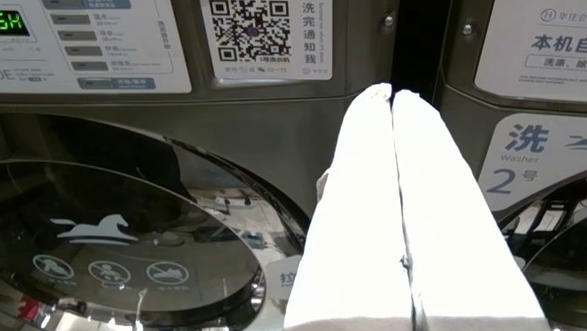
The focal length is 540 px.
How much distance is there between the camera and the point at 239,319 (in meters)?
0.789

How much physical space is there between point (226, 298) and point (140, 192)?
0.235 meters

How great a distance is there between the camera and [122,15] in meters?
0.411

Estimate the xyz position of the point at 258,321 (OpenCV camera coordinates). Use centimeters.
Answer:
(-4.6, 21.5, 77.6)

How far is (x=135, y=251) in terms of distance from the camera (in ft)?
2.267

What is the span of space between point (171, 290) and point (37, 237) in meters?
0.178

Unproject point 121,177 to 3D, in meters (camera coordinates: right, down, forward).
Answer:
(-0.178, 0.011, 0.590)

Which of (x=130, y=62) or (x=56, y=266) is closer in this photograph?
(x=130, y=62)

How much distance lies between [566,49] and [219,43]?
27.7 cm

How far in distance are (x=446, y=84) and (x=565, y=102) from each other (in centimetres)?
10.4

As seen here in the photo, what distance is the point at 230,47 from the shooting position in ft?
1.449

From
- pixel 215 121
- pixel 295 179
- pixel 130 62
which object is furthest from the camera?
pixel 295 179

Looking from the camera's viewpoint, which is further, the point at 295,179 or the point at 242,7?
the point at 295,179

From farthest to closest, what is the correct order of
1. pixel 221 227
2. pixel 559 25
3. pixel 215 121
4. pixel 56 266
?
1. pixel 56 266
2. pixel 221 227
3. pixel 215 121
4. pixel 559 25

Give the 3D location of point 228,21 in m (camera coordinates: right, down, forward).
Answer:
(-0.049, -0.112, 0.423)

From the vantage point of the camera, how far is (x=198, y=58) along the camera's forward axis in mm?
446

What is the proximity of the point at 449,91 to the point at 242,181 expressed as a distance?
228 mm

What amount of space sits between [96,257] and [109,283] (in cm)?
6.2

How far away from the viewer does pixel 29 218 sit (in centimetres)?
66.7

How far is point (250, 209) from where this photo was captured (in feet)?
1.987

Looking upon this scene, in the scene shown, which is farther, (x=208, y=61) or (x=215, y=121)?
(x=215, y=121)

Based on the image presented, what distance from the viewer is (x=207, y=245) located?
2.210 feet

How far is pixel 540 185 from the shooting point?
54.1 cm
